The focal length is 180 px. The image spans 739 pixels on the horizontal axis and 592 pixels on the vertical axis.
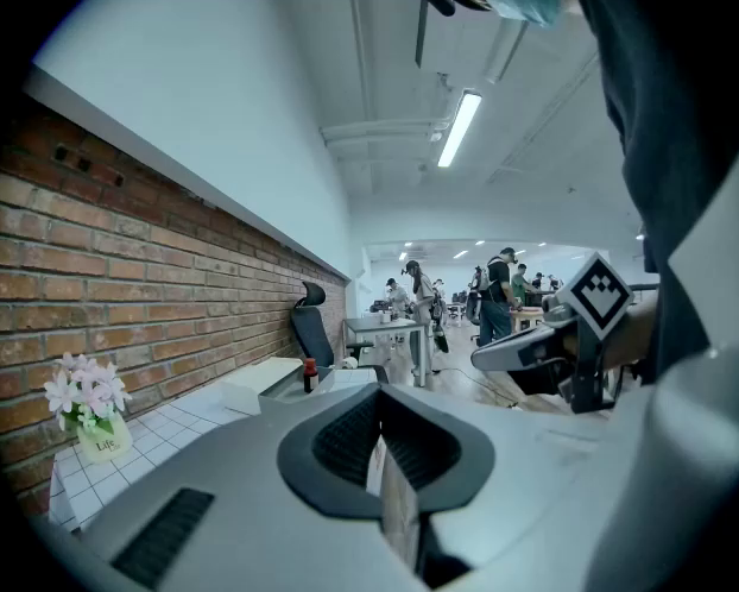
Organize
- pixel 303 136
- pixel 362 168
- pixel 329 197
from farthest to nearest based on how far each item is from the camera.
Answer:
pixel 362 168, pixel 329 197, pixel 303 136

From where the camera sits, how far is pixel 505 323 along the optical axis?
6.935 feet

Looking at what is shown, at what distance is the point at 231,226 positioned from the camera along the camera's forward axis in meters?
0.69

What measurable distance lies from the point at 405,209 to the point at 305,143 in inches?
92.49

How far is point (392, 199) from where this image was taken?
3159mm

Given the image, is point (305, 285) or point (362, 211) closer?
point (305, 285)

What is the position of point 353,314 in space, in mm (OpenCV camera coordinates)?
(-286, 329, 3178)

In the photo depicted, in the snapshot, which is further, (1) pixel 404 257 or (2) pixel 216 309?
(1) pixel 404 257

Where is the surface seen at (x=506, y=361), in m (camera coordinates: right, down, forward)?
(0.156, 0.075, 0.168)

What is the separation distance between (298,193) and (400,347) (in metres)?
3.38

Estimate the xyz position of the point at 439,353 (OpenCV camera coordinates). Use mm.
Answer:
(1290, 1076, 3135)

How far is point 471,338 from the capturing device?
376.4 centimetres

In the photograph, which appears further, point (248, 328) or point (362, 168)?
point (362, 168)

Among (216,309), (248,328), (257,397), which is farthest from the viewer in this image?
(248,328)

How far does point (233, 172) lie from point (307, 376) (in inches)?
31.02

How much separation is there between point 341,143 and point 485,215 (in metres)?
2.97

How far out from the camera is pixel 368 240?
10.383ft

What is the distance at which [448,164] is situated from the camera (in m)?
2.07

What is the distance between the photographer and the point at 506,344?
0.573 feet

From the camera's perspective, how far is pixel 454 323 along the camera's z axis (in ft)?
16.62

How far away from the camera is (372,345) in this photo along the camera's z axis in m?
1.58

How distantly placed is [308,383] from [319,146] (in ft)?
6.67

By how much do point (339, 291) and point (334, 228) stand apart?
1.00m
